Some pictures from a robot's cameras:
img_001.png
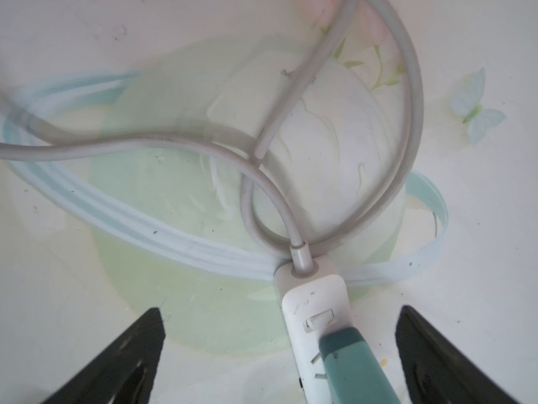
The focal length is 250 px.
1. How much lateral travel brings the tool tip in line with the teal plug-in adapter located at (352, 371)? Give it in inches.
1.4 inches right.
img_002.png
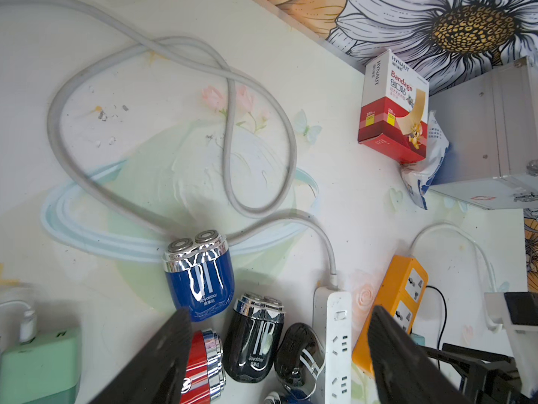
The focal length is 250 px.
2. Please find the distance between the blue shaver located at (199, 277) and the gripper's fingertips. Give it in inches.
Approximately 5.6 inches.
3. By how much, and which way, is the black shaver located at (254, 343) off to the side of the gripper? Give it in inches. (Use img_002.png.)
1.1 inches left, roughly.
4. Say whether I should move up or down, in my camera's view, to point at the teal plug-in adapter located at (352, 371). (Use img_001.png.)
I'd say down.
